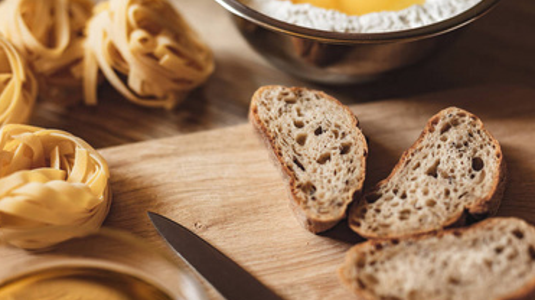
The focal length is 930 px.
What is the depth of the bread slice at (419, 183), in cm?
40.8
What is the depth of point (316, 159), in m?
0.425
